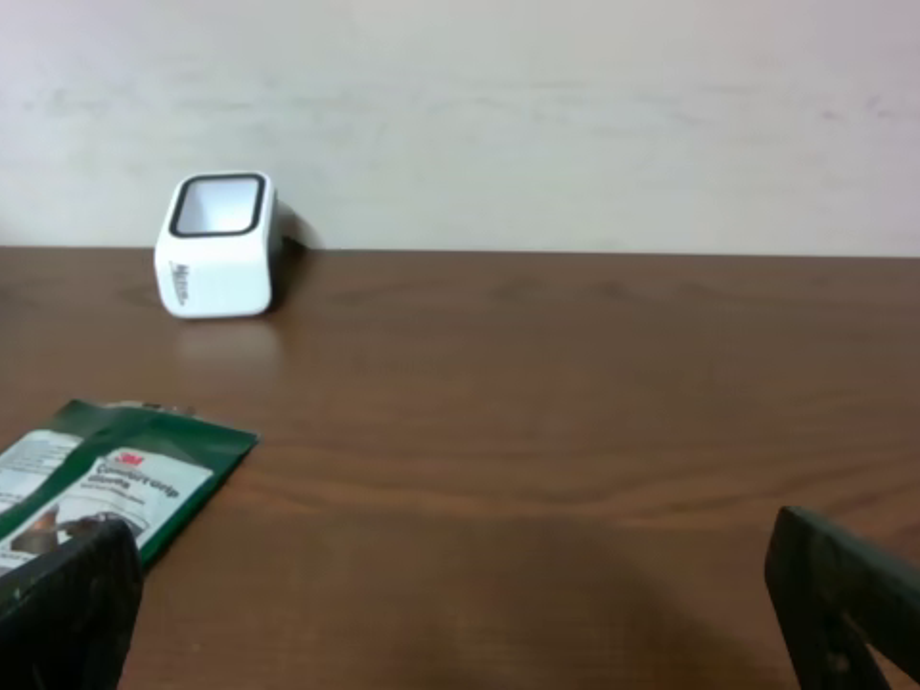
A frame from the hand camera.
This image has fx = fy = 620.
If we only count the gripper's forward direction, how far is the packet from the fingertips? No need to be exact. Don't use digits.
two hundred one millimetres
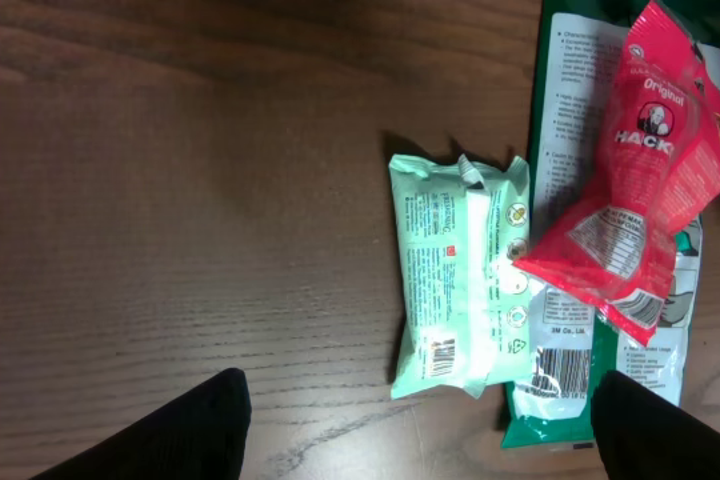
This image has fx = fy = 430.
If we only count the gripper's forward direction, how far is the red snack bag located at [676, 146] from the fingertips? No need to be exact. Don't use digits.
one hundred forty-two millimetres
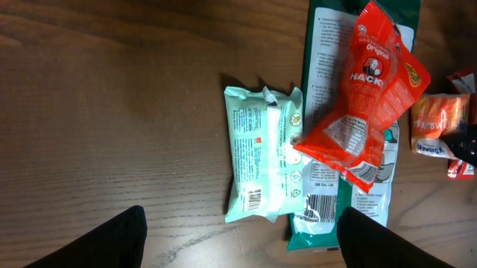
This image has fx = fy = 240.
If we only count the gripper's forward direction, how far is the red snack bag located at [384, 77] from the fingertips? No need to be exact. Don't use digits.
one hundred forty-two millimetres
